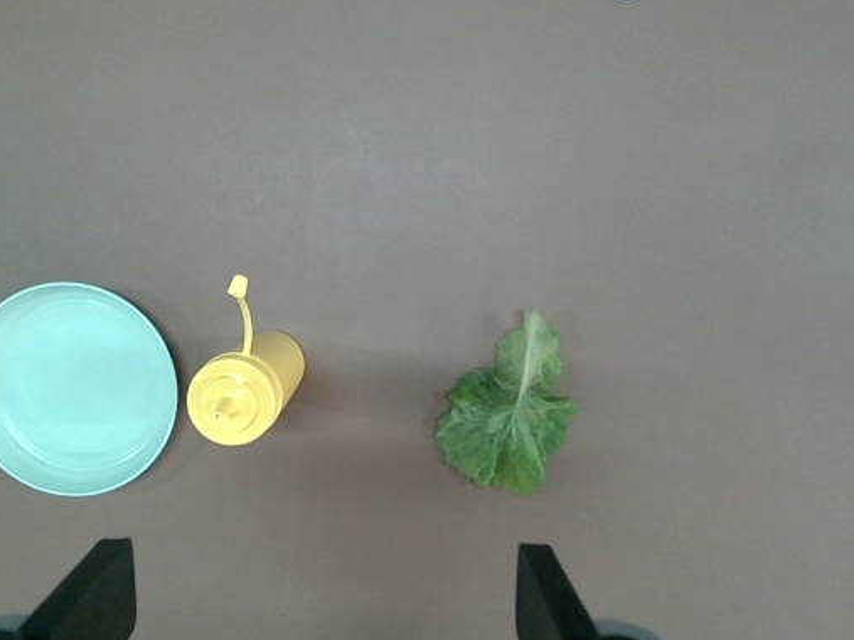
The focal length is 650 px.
Which direction, right or left, would you tug the yellow squeeze bottle seen at 245,386 to get it nearer the middle of the image?

right

If a scanner bar swept this photo starting at its right side, which would it pass over sooner, the yellow squeeze bottle seen at 245,386 or the lettuce leaf?

the lettuce leaf

